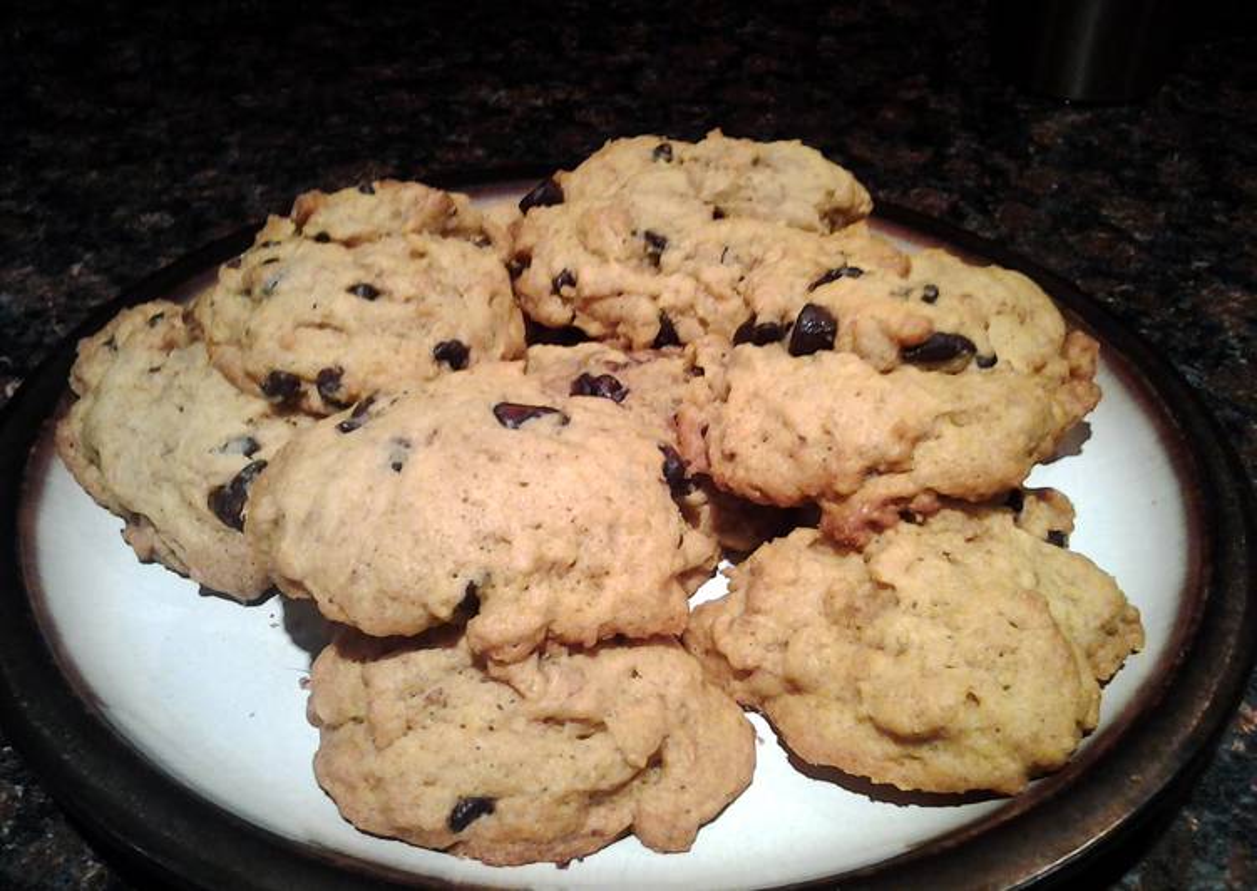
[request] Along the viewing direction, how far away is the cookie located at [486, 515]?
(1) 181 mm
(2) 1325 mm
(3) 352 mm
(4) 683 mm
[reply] (3) 352 mm
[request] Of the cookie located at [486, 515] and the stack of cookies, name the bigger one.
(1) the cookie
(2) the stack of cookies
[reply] (2) the stack of cookies
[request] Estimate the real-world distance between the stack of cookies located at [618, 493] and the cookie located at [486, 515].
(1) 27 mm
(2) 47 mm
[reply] (1) 27 mm
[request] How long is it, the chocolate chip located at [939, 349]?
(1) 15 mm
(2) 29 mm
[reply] (1) 15 mm
